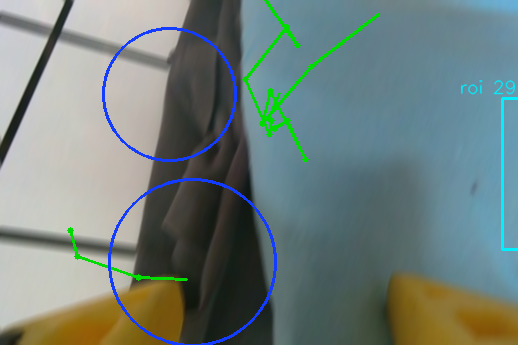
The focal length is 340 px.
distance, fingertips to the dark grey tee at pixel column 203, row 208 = 0.048m
